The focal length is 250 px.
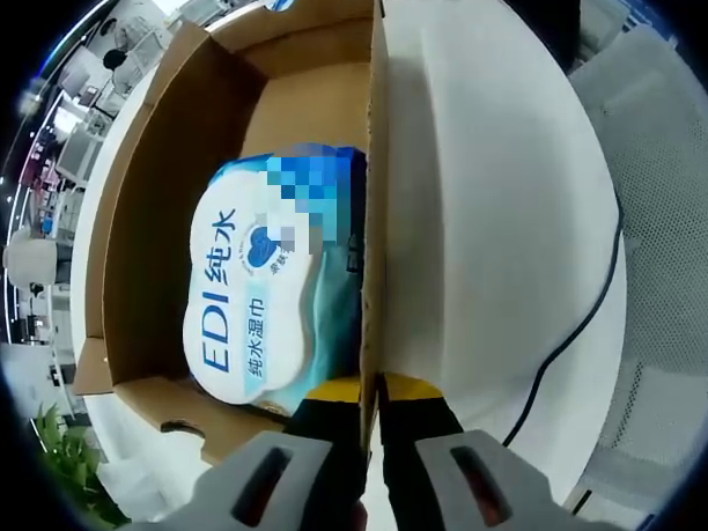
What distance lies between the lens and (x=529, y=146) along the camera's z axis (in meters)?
0.128

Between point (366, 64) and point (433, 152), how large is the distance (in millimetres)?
118

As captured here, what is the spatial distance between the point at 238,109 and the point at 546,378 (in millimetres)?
332

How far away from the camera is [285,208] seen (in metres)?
0.092

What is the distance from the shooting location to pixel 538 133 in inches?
5.00

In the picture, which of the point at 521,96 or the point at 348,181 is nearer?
the point at 348,181

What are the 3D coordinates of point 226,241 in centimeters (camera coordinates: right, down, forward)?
(-5.6, -1.1, 9.6)

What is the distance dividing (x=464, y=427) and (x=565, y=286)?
11.2 centimetres

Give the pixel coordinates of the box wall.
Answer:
(376, 184)

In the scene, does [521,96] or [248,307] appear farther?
[521,96]

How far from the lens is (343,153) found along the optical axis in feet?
0.339

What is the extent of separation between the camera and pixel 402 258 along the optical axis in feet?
0.462

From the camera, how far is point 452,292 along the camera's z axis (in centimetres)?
13.2

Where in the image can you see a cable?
(581, 330)

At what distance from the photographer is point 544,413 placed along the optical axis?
104mm

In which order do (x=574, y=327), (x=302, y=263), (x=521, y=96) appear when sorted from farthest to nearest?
(x=521, y=96), (x=574, y=327), (x=302, y=263)

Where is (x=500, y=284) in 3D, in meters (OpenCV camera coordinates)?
(0.086, 0.011, 0.125)

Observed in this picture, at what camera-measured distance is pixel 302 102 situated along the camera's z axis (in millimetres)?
173

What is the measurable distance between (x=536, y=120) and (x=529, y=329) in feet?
0.526
